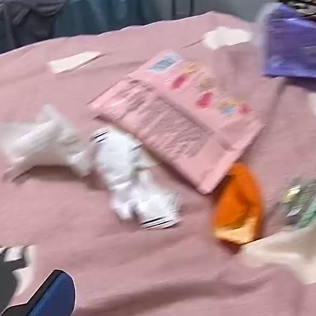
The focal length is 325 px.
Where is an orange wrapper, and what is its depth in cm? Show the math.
Location: (238, 208)
Endpoints: (215, 204), (263, 206)
Apparent size = √((263 − 215)² + (206 − 204)²) = 48 px
Actual size ≈ 3.7 cm
Distance = focal length × actual size / apparent size = 325 × 3.7 / 48 = 25.1 cm
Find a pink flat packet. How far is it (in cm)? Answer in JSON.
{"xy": [177, 119], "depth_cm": 27.9}
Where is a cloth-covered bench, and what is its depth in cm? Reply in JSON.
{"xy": [8, 21], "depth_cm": 70.2}
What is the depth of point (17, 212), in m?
0.208
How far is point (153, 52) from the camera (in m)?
0.362
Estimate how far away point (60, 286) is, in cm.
9.8
